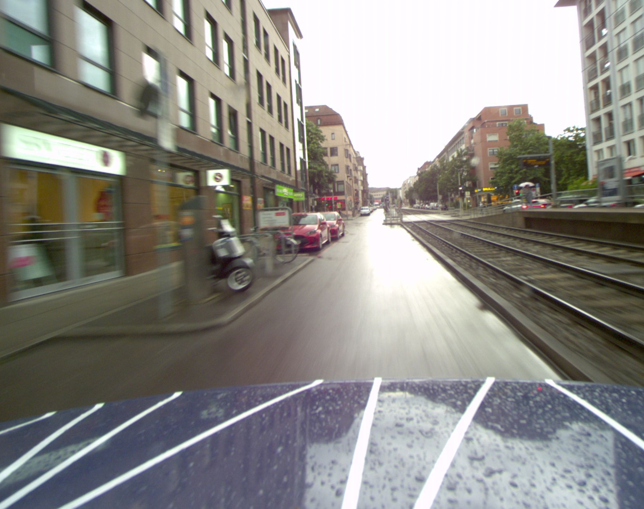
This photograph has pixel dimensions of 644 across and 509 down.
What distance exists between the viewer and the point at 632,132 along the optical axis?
21.3 meters

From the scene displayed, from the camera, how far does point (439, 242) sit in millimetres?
14374

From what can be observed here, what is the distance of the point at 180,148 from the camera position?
1150cm

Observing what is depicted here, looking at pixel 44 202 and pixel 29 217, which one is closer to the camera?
pixel 29 217

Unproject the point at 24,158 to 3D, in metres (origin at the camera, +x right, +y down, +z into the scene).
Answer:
(-5.39, -1.85, 7.05)

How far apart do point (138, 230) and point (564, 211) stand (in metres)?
15.4

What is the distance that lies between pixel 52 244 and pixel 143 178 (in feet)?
9.28

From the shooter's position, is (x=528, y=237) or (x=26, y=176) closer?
(x=26, y=176)

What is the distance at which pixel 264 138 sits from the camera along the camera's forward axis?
19.6 m

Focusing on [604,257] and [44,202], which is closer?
[604,257]

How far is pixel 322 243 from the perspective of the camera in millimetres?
13351

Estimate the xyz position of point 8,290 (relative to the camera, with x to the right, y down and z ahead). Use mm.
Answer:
(-5274, 527, 6933)

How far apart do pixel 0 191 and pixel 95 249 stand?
3.02 m

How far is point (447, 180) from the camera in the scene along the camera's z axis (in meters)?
62.7

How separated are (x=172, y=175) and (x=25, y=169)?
20.9 feet

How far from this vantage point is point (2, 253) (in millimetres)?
6746

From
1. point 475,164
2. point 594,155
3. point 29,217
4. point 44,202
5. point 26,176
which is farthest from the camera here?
point 475,164

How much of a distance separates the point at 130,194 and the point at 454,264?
337 inches

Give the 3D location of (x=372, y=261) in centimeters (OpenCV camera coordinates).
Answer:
(164, 18, 1038)

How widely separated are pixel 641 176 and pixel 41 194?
1522 inches

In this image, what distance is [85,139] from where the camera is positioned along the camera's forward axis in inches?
323

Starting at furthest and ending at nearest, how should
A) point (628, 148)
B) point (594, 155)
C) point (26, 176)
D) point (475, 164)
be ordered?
point (475, 164) > point (594, 155) > point (628, 148) > point (26, 176)

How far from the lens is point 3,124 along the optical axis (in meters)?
6.61
